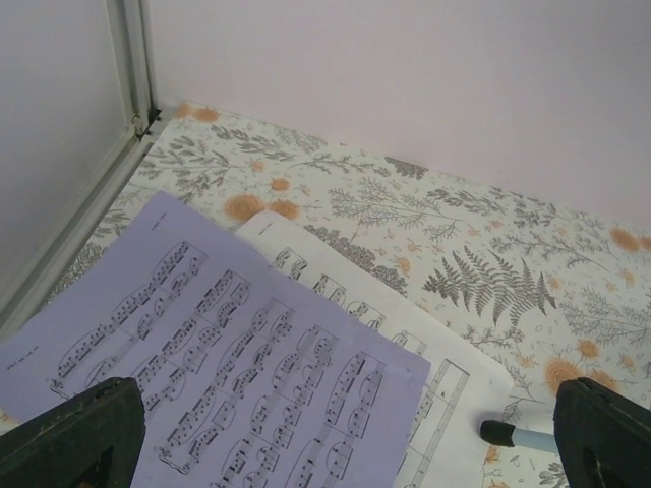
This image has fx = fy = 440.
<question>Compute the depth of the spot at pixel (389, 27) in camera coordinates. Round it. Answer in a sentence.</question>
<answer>The depth of the spot at pixel (389, 27) is 0.45 m.</answer>
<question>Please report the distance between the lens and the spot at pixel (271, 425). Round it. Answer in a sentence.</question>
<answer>The depth of the spot at pixel (271, 425) is 0.34 m.</answer>
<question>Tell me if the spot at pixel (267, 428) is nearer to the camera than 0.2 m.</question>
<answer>No</answer>
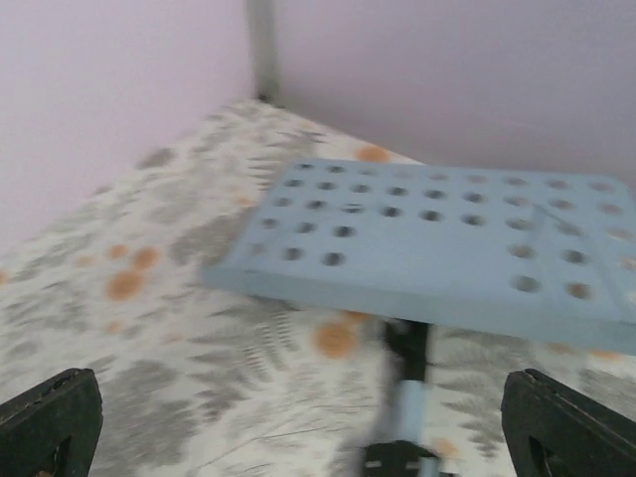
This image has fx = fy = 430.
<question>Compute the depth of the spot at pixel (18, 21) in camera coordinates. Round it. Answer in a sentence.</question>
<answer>The depth of the spot at pixel (18, 21) is 0.41 m.</answer>
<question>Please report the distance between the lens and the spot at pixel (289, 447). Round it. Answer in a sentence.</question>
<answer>The depth of the spot at pixel (289, 447) is 0.35 m.</answer>
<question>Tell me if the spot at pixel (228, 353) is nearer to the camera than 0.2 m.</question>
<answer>No</answer>
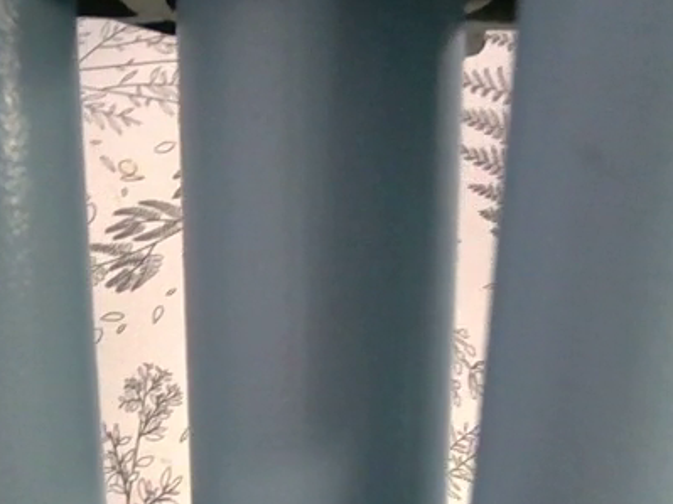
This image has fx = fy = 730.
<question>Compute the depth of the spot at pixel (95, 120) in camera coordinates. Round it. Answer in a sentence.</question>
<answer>The depth of the spot at pixel (95, 120) is 0.25 m.</answer>
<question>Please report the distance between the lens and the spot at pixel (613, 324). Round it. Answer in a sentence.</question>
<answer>The depth of the spot at pixel (613, 324) is 0.05 m.</answer>
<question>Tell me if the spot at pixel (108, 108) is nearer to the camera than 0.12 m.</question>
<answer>No</answer>
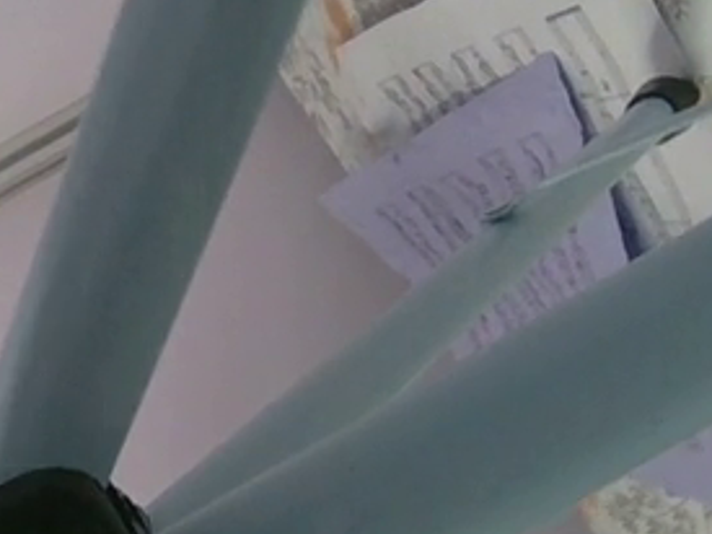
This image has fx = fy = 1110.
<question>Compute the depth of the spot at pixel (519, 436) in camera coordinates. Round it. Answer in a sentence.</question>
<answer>The depth of the spot at pixel (519, 436) is 0.12 m.</answer>
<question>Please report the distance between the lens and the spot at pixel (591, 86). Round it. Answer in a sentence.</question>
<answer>The depth of the spot at pixel (591, 86) is 0.45 m.</answer>
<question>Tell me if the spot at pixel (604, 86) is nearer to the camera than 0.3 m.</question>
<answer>No</answer>
